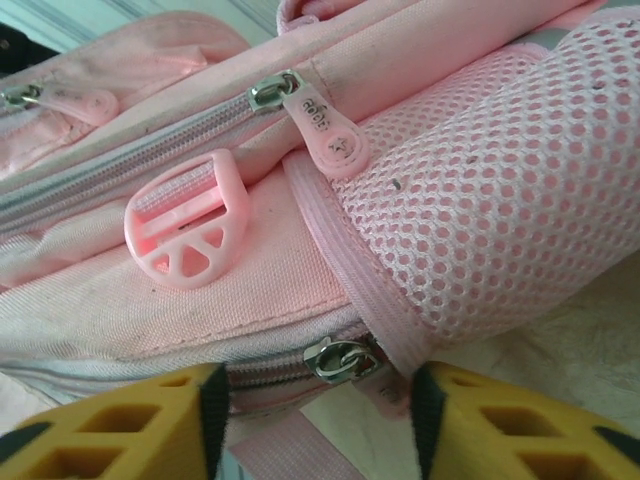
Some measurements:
<question>What is the projected distance from the fingertips to the pink bag fabric at (492, 202) along the approach direction (inches)? Return JSON.</question>
<answer>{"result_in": 0.6}</answer>
<question>the 3d offset from hand to the pink buckle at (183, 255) in hand frame
[inches] Return JSON. Positive means right and down and forward.</question>
<answer>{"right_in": -1.5, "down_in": -0.7, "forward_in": 1.1}</answer>
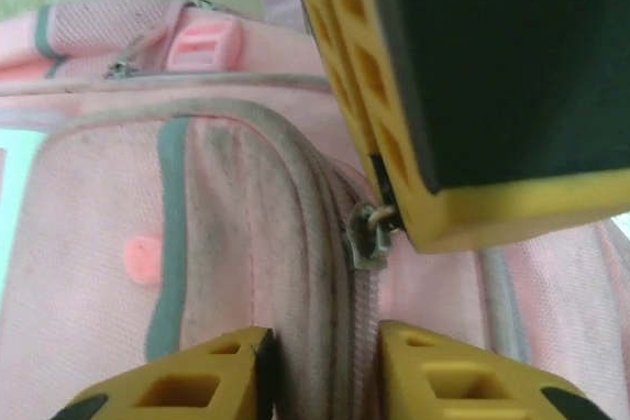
<question>What is the projected distance from the fingertips to the bag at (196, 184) along the approach direction (inches)? Return JSON.</question>
<answer>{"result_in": 1.4}</answer>
<question>the 3d offset from hand to the pink buckle at (208, 44) in hand frame
[inches] Return JSON. Use signs: + is right and down and forward.</question>
<answer>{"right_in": -1.9, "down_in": -1.7, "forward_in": 5.1}</answer>
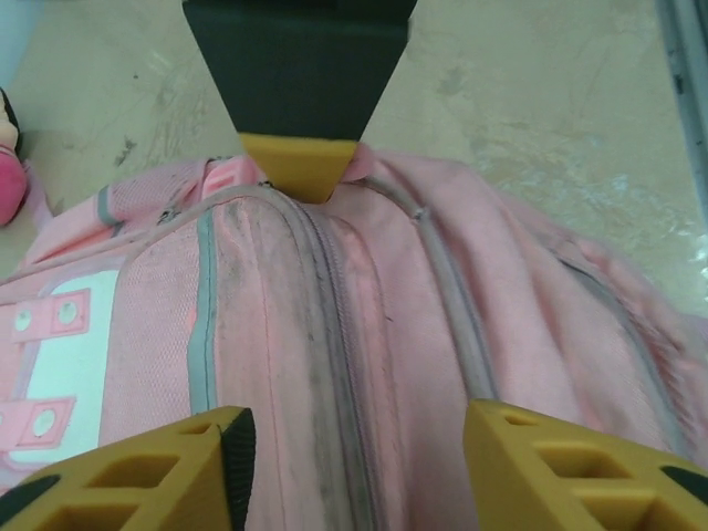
<question>What is the projected distance from the fingertips to the pink buckle at (33, 425) along the approach direction (inches)? Return JSON.</question>
<answer>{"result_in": 3.3}</answer>
